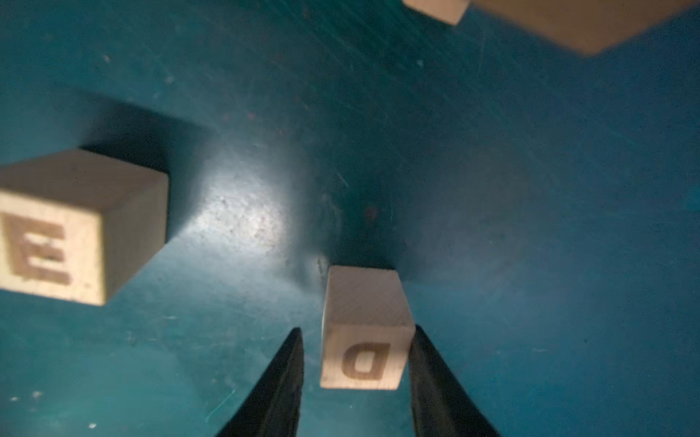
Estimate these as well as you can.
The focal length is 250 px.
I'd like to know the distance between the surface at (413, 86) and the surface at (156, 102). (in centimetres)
about 8.6 cm
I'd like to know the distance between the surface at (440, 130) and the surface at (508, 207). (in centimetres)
about 4.5 cm
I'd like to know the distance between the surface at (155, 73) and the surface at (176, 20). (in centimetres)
about 1.6 cm
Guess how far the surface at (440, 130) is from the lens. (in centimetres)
about 9.1 cm
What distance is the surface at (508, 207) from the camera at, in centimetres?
about 10.4 cm
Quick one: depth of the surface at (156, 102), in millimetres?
about 80 mm
